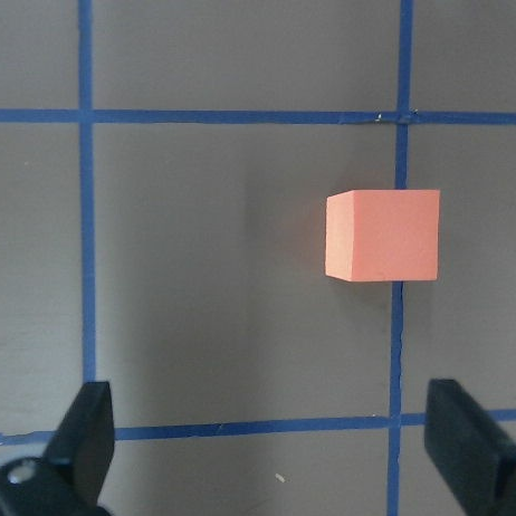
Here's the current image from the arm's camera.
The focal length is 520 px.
For the TCP to aim directly at the orange block at x=381, y=231, the required in-plane correction is 8 cm to the right and 2 cm up.
The orange block at x=381, y=231 has a depth from the camera of 35 cm.
